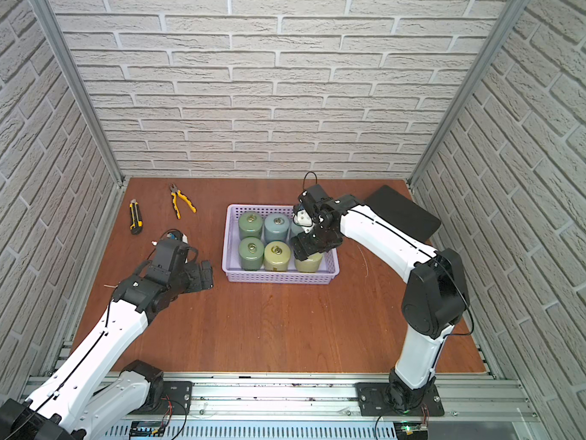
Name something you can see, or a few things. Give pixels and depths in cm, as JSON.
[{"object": "yellow black utility knife", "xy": [136, 225], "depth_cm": 106.8}, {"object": "black plastic tool case", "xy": [406, 210], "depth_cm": 107.1}, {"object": "lilac perforated plastic basket", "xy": [259, 248], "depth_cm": 92.9}, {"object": "yellow black pliers", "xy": [175, 192], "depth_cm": 116.3}]
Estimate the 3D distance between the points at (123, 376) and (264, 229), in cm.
55.8
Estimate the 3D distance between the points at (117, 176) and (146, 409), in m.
0.847
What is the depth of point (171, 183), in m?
1.197
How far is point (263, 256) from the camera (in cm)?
92.6
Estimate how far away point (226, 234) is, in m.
0.967
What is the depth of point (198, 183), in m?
1.220
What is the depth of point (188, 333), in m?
0.858
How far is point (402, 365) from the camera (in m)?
0.648
